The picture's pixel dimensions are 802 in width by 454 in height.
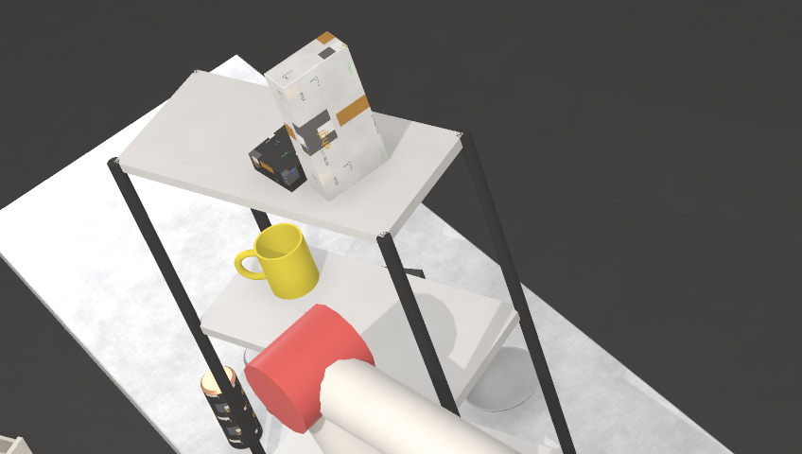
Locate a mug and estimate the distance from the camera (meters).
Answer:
[282,261], 2.654 meters

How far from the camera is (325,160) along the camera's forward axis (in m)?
2.32

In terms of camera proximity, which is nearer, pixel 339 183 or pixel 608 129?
pixel 339 183

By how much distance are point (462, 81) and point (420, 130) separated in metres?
2.52

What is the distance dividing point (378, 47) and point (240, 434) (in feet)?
7.44

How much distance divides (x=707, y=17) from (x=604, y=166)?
1.722 feet

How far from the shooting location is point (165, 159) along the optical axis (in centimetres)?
249.0

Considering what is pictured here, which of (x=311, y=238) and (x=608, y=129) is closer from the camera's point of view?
(x=311, y=238)

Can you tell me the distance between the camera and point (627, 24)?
4893 millimetres

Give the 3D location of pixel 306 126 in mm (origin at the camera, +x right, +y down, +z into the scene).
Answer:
(-105, -113, 2281)

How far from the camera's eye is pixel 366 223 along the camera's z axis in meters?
2.31

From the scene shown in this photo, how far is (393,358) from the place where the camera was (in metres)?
2.58

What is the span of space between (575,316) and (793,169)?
59.0cm

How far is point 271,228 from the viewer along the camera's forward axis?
2.70 meters

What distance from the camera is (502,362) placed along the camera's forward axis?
2.95 meters

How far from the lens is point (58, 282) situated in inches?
131.69

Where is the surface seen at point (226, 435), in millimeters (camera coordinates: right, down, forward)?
(-254, 303, 2962)

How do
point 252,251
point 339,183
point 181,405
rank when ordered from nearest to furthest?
point 339,183 < point 252,251 < point 181,405
